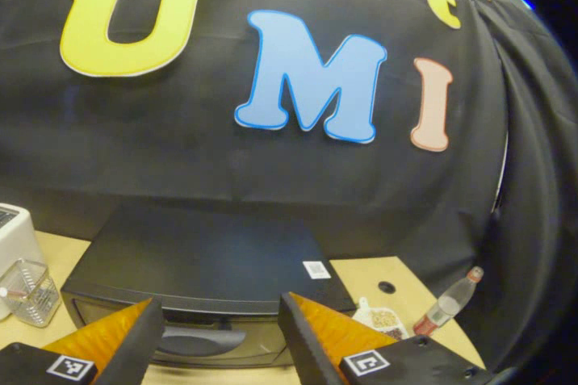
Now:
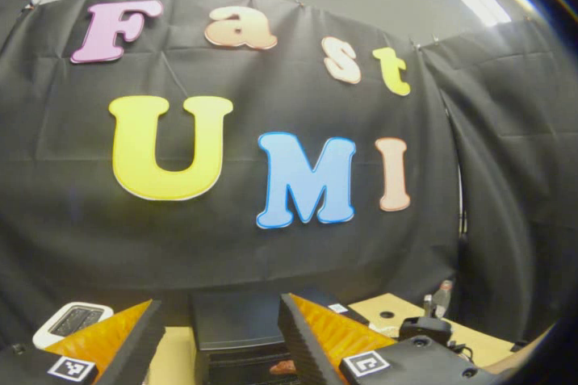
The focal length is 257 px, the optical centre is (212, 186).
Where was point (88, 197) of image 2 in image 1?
[34, 83]
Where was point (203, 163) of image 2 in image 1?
[165, 34]
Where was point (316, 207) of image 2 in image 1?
[324, 113]
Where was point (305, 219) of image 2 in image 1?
[305, 125]
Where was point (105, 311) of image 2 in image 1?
[19, 214]
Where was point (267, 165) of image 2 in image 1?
[258, 46]
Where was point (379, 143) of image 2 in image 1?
[419, 62]
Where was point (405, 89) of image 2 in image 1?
[455, 23]
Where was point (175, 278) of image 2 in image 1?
[120, 183]
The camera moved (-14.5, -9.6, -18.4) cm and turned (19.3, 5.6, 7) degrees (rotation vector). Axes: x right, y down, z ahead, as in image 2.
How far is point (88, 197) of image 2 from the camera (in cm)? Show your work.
Same point in image 1: (34, 83)
Lens distortion: too large to triangulate
Estimated depth: about 64.4 cm
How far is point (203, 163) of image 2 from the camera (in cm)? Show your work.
Same point in image 1: (165, 34)
Lens distortion: too large to triangulate
Estimated depth: about 68.8 cm
